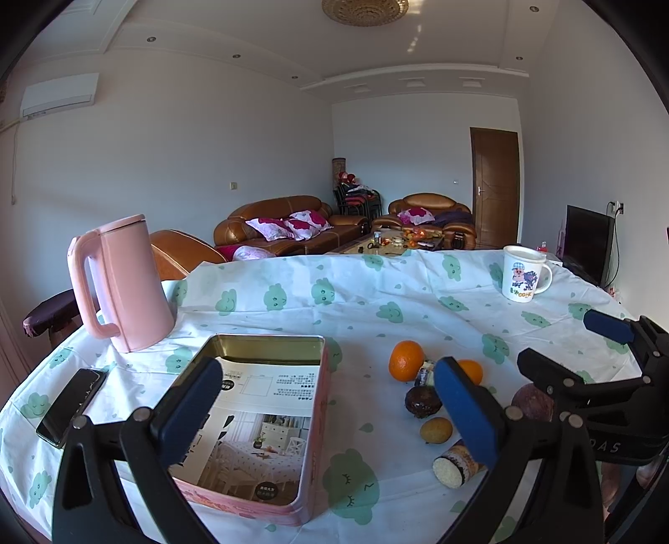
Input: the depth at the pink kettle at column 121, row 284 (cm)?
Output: 30.9
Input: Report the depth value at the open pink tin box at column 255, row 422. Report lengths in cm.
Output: 22.5
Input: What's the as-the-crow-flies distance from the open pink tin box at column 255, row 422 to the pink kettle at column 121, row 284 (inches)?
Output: 11.9
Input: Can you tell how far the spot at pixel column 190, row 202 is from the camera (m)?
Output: 2.323
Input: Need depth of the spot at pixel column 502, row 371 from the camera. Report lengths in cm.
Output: 25.3
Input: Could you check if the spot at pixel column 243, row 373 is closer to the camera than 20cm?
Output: No
